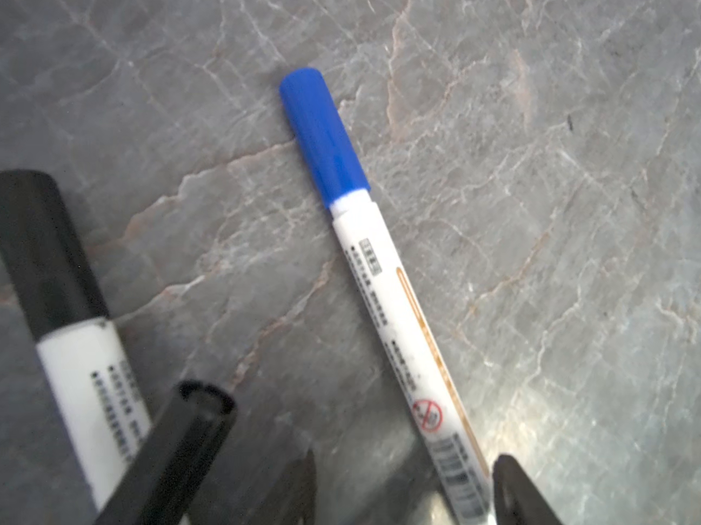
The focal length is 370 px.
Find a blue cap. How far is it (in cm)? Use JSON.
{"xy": [322, 138], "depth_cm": 9.8}
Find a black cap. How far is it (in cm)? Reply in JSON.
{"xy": [34, 234], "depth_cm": 8.0}
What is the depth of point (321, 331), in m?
0.104
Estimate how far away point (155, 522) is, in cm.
6.7
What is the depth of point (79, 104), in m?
0.094
